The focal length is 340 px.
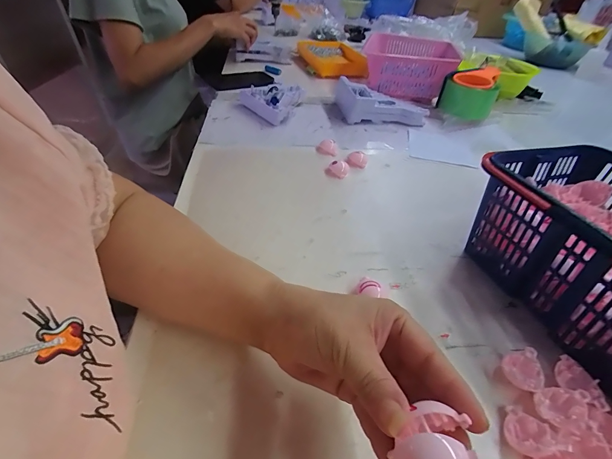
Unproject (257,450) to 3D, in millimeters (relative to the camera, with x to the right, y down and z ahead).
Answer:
(-32, 143, 217)

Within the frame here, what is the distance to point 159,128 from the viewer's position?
3.026 ft

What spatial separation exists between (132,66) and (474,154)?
0.705 m

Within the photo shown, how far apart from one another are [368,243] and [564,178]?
0.756ft

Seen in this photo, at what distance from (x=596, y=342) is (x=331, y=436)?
0.721ft

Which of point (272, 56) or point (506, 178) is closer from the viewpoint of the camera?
point (506, 178)

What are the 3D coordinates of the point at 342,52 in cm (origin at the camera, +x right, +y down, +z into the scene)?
(11.4, -54.9, 104.1)

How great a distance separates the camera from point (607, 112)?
922mm

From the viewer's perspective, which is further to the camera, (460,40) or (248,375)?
(460,40)

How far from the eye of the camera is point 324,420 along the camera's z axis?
0.235 m

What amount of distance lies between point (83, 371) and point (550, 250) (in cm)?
36.0

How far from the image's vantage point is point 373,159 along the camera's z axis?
0.548 meters

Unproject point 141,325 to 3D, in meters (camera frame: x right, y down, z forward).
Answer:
(-0.136, 0.079, 0.277)

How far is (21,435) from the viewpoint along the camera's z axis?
16.2cm

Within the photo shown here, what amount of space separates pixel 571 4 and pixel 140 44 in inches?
87.26

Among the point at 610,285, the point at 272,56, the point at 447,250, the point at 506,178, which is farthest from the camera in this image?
the point at 272,56

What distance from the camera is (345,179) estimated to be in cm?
50.1

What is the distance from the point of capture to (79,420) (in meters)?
0.182

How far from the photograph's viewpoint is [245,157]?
522 millimetres

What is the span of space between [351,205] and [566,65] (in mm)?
1263

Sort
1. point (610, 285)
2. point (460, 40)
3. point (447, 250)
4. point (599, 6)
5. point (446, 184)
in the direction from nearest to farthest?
point (610, 285)
point (447, 250)
point (446, 184)
point (460, 40)
point (599, 6)

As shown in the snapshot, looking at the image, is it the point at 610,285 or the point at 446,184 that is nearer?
the point at 610,285

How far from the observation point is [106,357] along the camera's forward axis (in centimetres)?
20.7
